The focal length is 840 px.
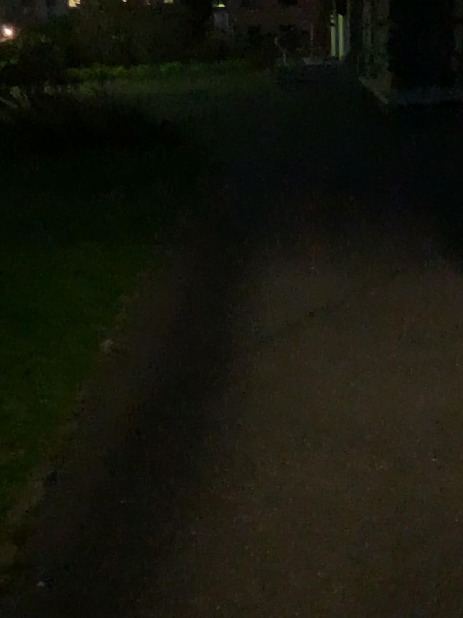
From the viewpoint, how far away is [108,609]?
7.12 ft

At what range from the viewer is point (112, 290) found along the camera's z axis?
465cm

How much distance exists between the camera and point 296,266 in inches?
193

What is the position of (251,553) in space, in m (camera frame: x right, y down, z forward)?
(0.06, 0.67, 2.34)

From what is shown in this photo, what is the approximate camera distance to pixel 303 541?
7.81 ft

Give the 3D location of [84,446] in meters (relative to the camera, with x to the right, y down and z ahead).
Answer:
(-0.52, 0.48, 3.01)

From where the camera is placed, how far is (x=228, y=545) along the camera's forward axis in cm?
239

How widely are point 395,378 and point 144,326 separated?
4.34 ft

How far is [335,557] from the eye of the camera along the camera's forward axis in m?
2.30

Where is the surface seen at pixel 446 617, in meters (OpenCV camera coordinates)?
(0.52, 0.75, 2.05)

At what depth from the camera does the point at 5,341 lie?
3938 millimetres

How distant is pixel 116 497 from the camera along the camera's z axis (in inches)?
105

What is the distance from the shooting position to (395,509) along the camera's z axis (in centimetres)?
249

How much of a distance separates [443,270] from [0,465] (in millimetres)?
2769

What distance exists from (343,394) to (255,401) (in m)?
0.34
